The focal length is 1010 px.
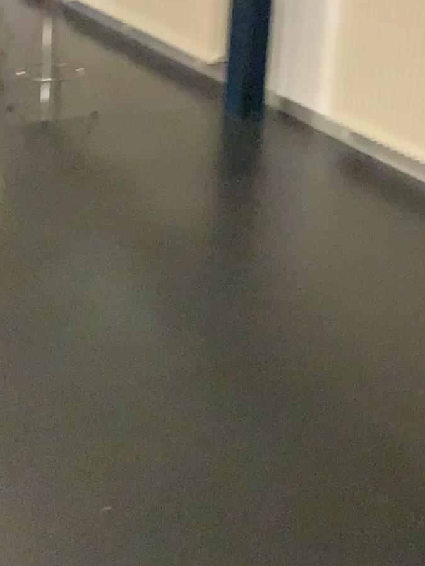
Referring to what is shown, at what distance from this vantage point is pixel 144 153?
431cm

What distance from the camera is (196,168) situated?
165 inches

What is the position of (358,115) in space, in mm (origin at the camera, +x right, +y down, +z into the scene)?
(663, -762, 4528)

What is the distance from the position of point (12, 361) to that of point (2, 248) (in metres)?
0.73

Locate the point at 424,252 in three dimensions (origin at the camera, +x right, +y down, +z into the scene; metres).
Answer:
(0.75, -0.11, 3.54)

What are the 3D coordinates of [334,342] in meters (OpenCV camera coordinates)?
(0.35, 0.17, 2.93)

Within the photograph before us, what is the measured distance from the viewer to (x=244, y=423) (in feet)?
8.35

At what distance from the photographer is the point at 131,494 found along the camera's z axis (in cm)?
227

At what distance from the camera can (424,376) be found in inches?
110

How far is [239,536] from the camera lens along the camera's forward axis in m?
2.16

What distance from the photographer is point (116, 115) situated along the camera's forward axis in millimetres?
4762

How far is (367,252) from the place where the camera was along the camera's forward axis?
351cm

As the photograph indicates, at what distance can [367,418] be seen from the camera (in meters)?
2.59
